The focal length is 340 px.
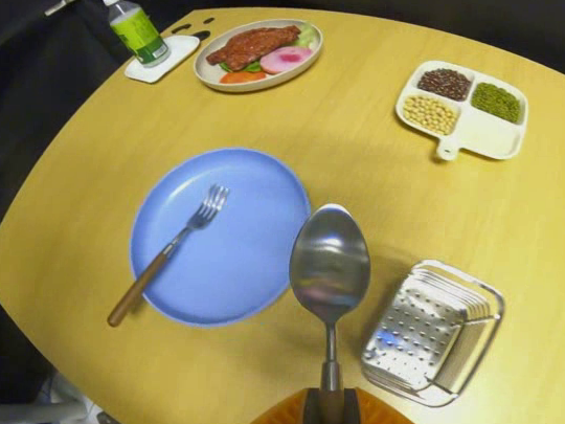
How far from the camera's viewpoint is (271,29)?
49.2 cm

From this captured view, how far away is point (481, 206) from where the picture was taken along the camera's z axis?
0.309 meters

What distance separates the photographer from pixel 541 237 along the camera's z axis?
0.911ft

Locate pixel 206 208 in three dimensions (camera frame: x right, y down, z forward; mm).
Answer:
(-84, -6, 372)

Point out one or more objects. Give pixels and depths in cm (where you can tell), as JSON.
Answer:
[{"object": "wire cutlery holder", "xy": [432, 333]}, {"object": "spoon", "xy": [329, 266], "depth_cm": 15.9}, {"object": "blue plate", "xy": [244, 263], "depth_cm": 33.2}, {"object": "fork", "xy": [170, 251], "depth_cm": 34.8}]

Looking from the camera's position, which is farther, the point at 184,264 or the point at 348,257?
the point at 184,264

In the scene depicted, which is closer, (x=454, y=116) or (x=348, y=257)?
(x=348, y=257)

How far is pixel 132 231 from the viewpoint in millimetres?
362

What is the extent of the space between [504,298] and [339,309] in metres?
0.207

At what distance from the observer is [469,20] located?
474 mm

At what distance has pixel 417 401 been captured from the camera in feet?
0.741

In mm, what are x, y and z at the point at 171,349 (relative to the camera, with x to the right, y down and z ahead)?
(-119, 153, 311)

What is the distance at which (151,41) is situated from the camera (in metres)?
0.518

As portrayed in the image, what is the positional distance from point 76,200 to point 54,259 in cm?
10.2

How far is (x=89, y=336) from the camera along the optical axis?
1.131 feet

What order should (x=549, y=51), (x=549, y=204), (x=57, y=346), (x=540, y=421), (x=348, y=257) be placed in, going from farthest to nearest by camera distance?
(x=549, y=51), (x=57, y=346), (x=549, y=204), (x=540, y=421), (x=348, y=257)

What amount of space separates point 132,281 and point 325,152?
27.6cm

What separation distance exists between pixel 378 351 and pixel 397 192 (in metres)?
0.182
